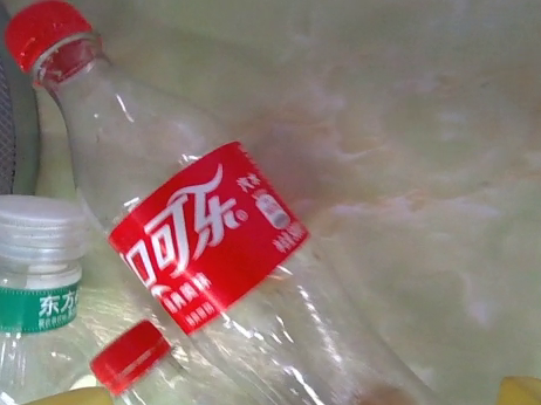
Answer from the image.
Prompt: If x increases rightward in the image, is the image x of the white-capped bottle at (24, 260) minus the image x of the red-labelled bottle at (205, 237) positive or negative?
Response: negative

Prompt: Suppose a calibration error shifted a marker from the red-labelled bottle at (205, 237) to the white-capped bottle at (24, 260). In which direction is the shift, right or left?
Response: left

